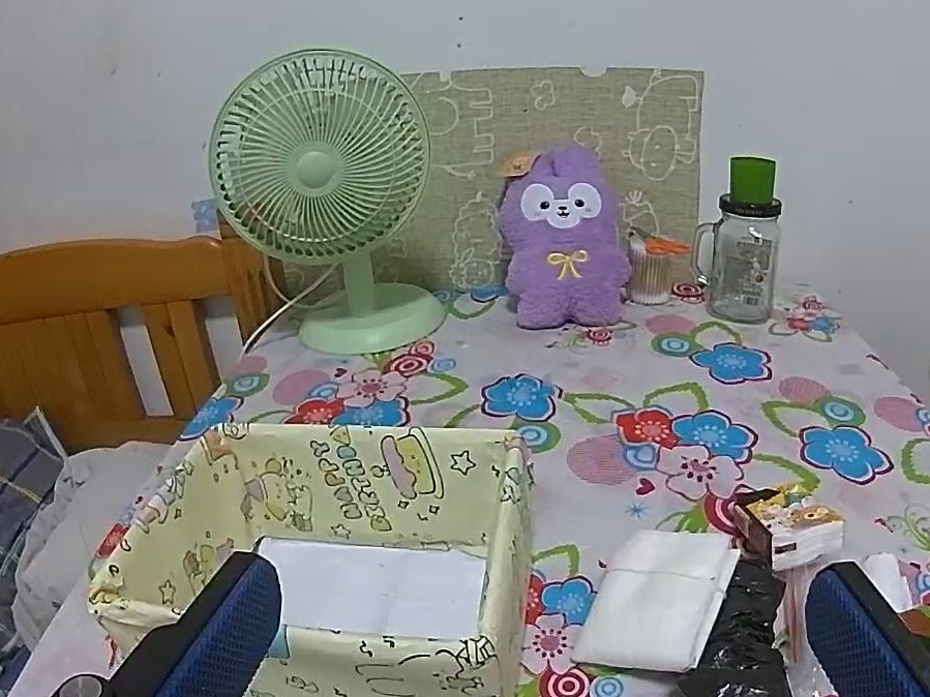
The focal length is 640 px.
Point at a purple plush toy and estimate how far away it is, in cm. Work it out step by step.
Location: (559, 215)
Endpoints: (507, 243), (618, 231)
Size in pixels = √((618 - 507)² + (243 - 231)²) = 112 px
True size ≈ 12.7 cm
Distance from the camera = focal length · true size / size in pixels = 640 · 12.7 / 112 = 72.6 cm
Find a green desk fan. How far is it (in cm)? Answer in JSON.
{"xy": [323, 141], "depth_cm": 52.7}
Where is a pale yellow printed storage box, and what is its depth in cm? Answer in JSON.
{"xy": [357, 486], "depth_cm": 36.5}
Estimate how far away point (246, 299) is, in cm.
78.5
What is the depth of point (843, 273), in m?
0.840
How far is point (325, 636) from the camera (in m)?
0.223
